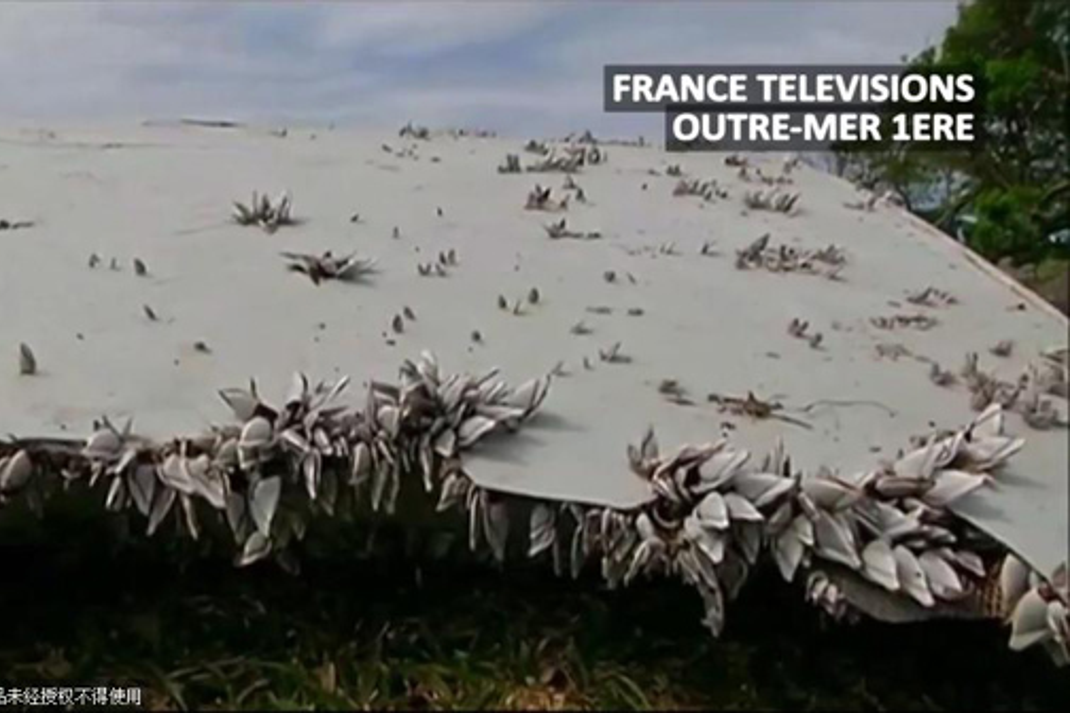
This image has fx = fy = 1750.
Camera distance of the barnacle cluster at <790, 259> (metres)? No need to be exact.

1.70 metres.

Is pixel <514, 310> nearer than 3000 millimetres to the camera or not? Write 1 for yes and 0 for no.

1

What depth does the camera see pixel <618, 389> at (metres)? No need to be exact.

1.42 metres.

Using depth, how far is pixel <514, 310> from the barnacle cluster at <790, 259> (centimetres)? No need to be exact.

32 centimetres.

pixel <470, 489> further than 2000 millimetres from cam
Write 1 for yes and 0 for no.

0

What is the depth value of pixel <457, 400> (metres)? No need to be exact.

1.34 metres.

